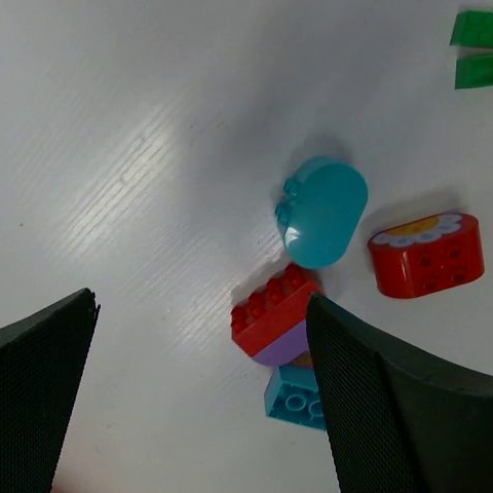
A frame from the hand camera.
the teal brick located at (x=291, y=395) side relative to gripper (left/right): right
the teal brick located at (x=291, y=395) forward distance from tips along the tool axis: 11mm
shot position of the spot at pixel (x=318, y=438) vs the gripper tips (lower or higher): lower
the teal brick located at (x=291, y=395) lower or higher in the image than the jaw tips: lower
